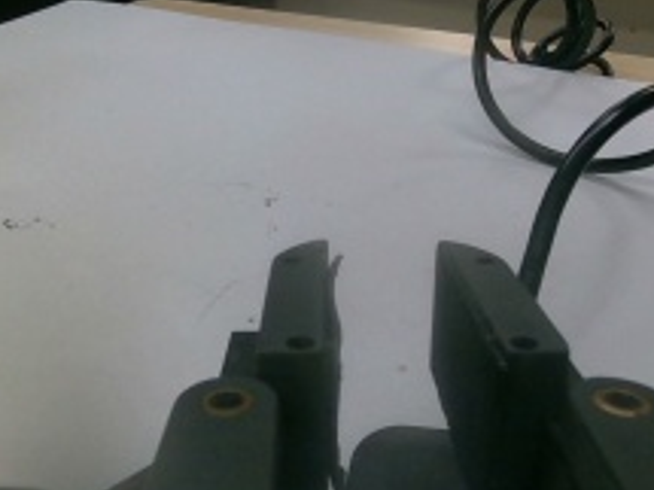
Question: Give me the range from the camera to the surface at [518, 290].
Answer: About 90 millimeters.

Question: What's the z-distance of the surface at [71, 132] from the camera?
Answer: 413 millimeters from the camera.

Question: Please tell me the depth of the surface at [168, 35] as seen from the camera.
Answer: It's roughly 563 millimeters from the lens.

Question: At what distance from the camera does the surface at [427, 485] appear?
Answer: 118 millimeters, roughly.

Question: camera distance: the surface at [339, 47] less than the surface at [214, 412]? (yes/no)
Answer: No.

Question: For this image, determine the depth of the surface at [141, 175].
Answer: I'd estimate 356 millimeters.

